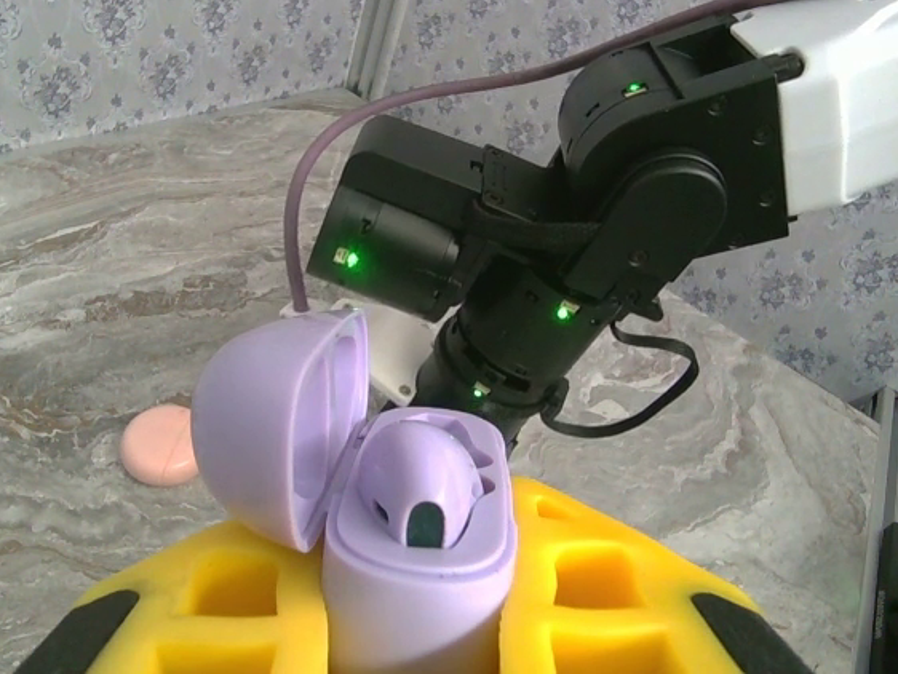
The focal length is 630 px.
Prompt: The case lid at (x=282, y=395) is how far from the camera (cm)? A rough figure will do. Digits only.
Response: 6

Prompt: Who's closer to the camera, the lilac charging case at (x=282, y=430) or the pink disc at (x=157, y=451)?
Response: lilac charging case

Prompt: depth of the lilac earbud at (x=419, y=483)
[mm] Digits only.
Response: 62

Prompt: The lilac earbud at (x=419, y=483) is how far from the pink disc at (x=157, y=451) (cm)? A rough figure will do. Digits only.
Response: 32

